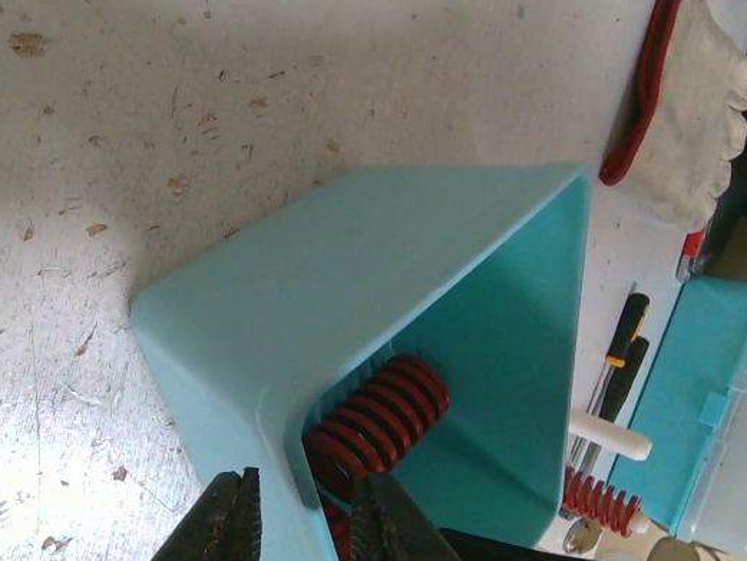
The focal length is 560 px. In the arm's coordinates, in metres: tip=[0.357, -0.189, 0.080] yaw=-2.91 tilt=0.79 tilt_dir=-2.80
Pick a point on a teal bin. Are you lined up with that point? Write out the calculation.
Teal bin: pixel (450, 264)
Going straight down, the gripper lands at: (290, 488)
Error right in the image ~ 0.045 m
Error up in the image ~ 0.031 m
Image right, in the arm's axes = (cos(yaw), sin(yaw)) = (cos(-2.91), sin(-2.91)) = (-0.973, -0.230)
Image up, in the arm's axes = (-sin(yaw), cos(yaw)) = (0.230, -0.973)
Move = error right * image right + error up * image up = 0.045 * (-0.973, -0.230) + 0.031 * (0.230, -0.973) = (-0.037, -0.041) m
Goal = tip + move = (0.357, -0.189) + (-0.037, -0.041) = (0.320, -0.230) m
Length of the move = sqrt((-0.037)**2 + (-0.041)**2) = 0.055 m
Lined up (within 0.02 m)? 0.055 >= 0.02, so no
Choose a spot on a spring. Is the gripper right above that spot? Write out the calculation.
Spring: pixel (591, 500)
Going straight down, the gripper lands at: (290, 488)
Error right in the image ~ 0.302 m
Error up in the image ~ -0.201 m
Image right, in the arm's axes = (cos(yaw), sin(yaw)) = (cos(-2.91), sin(-2.91)) = (-0.973, -0.230)
Image up, in the arm's axes = (-sin(yaw), cos(yaw)) = (0.230, -0.973)
Move = error right * image right + error up * image up = 0.302 * (-0.973, -0.230) + (-0.201) * (0.230, -0.973) = (-0.340, 0.126) m
Goal = tip + move = (0.357, -0.189) + (-0.340, 0.126) = (0.017, -0.063) m
Length of the move = sqrt((-0.340)**2 + 0.126**2) = 0.363 m
Lined up (within 0.02 m)? 0.363 >= 0.02, so no
